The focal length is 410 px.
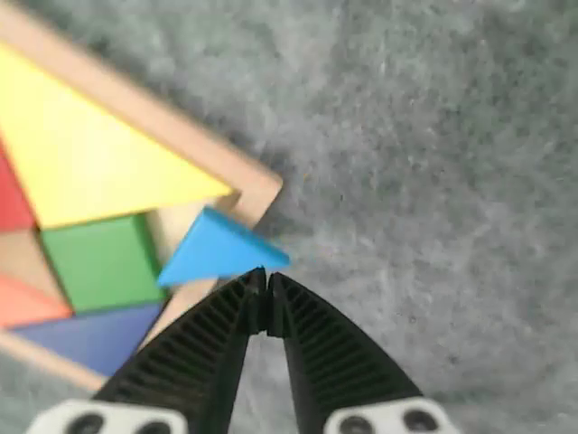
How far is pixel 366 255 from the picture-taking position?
6.21 inches

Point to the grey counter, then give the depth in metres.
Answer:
(433, 136), 0.139 metres

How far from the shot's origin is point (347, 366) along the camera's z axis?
89mm

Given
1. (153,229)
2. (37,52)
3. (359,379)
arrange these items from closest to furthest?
(359,379) < (37,52) < (153,229)

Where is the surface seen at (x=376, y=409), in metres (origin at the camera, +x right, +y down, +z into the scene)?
(0.017, 0.036, 0.076)

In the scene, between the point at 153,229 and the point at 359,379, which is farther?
the point at 153,229

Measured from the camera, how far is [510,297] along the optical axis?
16.3 centimetres

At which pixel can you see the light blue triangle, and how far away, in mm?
[218,249], 139 mm

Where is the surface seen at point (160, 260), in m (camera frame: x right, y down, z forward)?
(-0.047, 0.019, 0.156)

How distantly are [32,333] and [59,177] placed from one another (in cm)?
6.9

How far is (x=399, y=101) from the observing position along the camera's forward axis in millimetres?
135

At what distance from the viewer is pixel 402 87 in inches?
5.23

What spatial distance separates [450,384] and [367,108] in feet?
0.424

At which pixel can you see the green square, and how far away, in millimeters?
(97, 262), 149 millimeters

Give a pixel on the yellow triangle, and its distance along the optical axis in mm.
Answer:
(100,166), 134 mm

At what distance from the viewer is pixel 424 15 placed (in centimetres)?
12.4

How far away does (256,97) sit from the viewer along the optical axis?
0.135 meters

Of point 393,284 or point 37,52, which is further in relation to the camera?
point 393,284

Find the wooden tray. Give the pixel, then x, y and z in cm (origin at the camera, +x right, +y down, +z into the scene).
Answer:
(259, 187), at (-0.8, -0.8, 13.8)

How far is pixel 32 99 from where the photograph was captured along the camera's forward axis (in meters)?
0.128

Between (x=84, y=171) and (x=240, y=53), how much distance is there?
0.064 meters

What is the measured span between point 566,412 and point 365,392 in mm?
164
